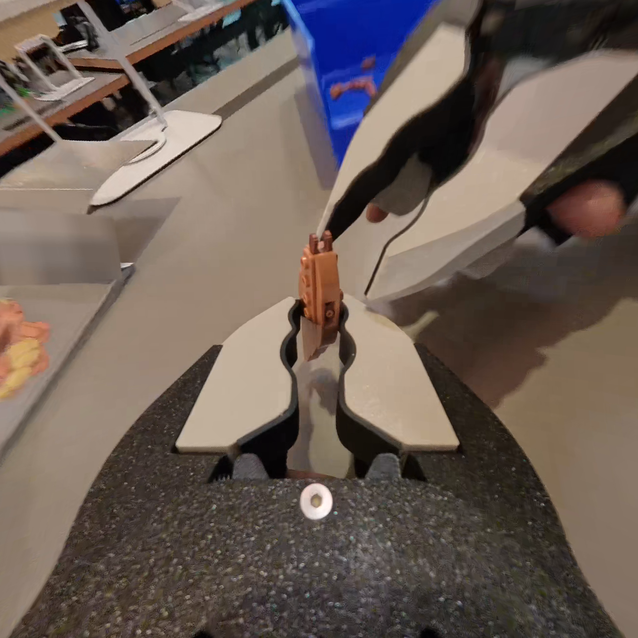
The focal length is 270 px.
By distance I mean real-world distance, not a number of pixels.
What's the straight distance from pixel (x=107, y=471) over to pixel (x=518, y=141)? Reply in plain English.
Approximately 13.6 cm.
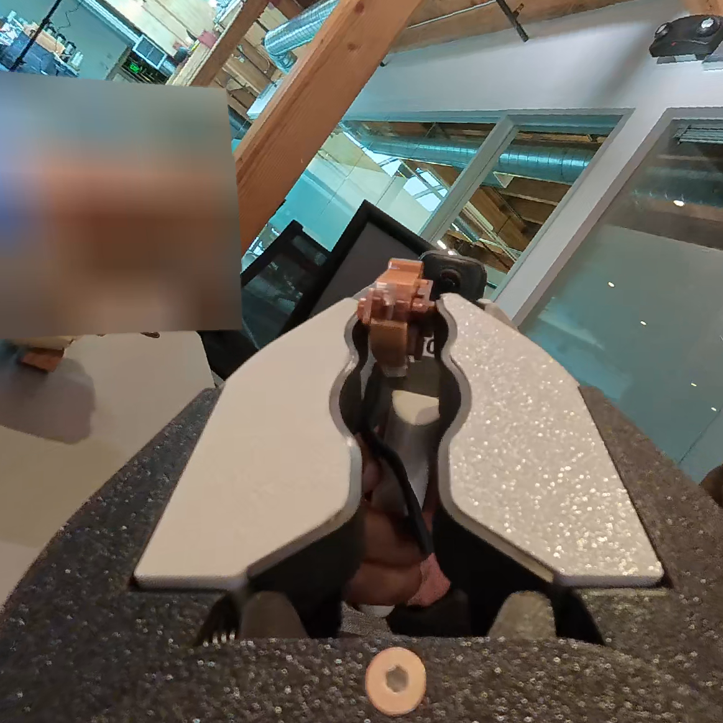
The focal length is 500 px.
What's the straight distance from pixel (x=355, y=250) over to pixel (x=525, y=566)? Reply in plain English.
Approximately 78.8 cm.
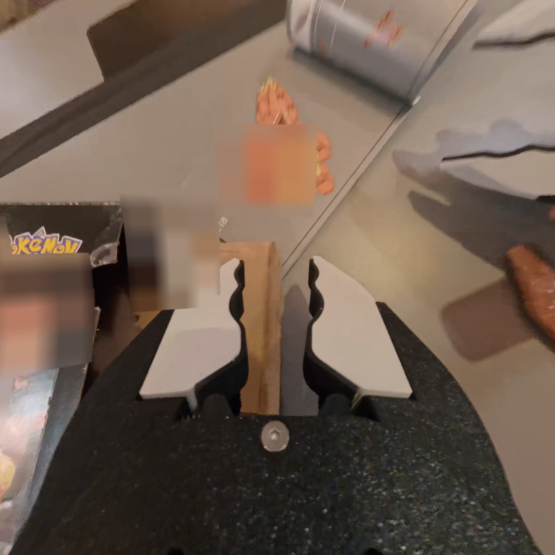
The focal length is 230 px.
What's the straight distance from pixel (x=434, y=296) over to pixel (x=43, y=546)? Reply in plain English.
Approximately 21.1 cm.
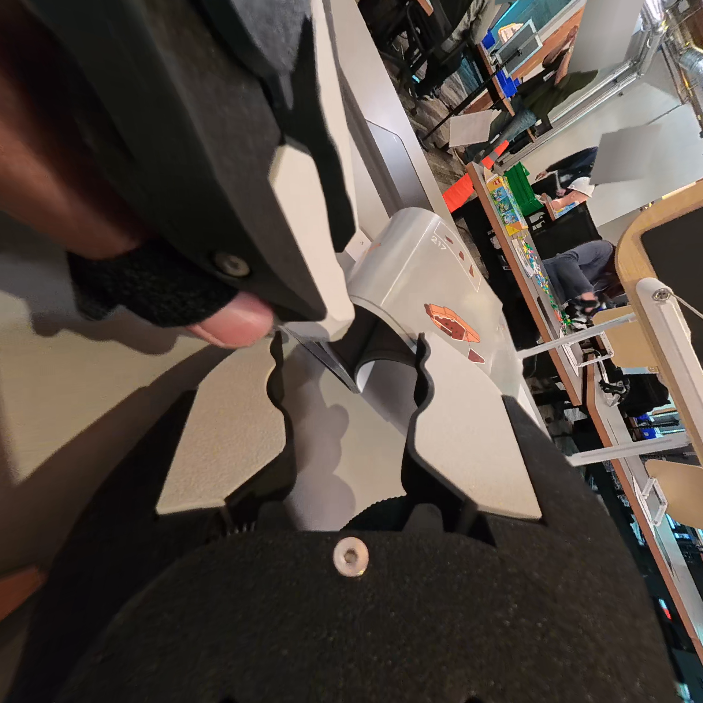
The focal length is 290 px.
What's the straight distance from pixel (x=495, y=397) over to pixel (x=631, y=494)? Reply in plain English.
Approximately 183.2 cm.
